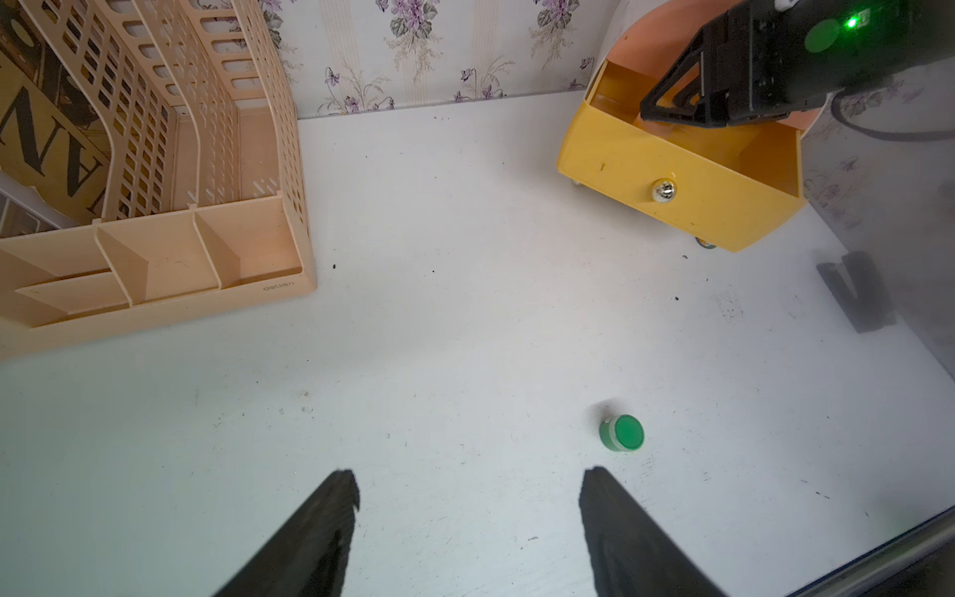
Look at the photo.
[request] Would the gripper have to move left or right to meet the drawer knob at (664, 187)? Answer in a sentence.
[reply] For alignment with the drawer knob at (664, 187), the direction of travel is right.
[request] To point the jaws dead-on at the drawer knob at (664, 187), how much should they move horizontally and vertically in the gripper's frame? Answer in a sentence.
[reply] The in-plane displacement from the gripper axis to the drawer knob at (664, 187) amounts to 19.5 cm to the right and 2.5 cm up.
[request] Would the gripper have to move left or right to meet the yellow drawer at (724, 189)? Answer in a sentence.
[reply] For alignment with the yellow drawer at (724, 189), the direction of travel is right.
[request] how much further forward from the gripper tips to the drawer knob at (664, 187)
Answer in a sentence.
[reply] The remaining forward travel before the fingers are even with the drawer knob at (664, 187) is 28.4 cm.
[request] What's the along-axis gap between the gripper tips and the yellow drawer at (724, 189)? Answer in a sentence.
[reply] The axial distance from the jaws to the yellow drawer at (724, 189) is 26.7 cm.
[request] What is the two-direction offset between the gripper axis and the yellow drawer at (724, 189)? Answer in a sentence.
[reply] The in-plane displacement from the gripper axis to the yellow drawer at (724, 189) amounts to 24.4 cm to the right and 2.7 cm up.
